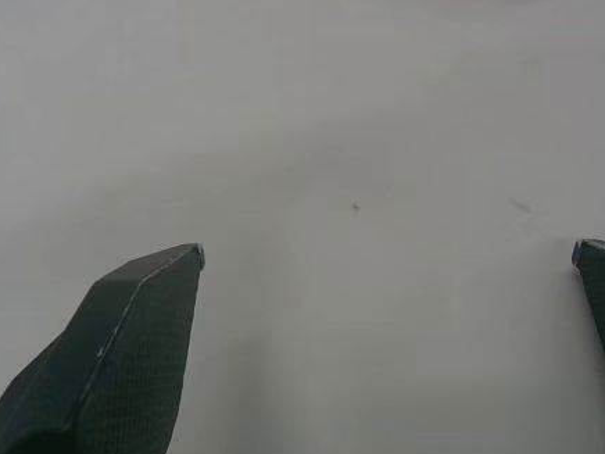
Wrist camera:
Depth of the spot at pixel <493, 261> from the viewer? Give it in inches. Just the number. 4.3
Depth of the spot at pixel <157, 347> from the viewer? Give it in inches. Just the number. 3.1
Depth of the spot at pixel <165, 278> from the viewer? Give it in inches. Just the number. 3.3
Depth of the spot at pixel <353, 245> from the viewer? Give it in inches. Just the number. 4.7
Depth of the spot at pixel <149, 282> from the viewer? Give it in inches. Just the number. 3.0
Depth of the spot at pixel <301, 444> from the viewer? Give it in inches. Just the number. 4.1
